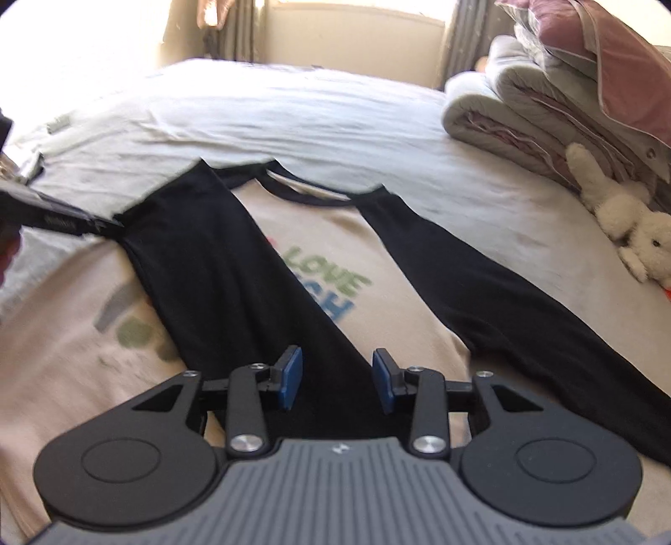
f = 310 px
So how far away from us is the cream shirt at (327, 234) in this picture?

298 millimeters

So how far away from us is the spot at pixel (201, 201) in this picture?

307 millimeters

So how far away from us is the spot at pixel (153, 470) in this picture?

43 millimeters

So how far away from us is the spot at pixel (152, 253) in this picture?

243 millimeters

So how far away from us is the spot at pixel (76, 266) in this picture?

225 millimeters

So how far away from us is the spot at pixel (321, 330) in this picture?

203 millimeters

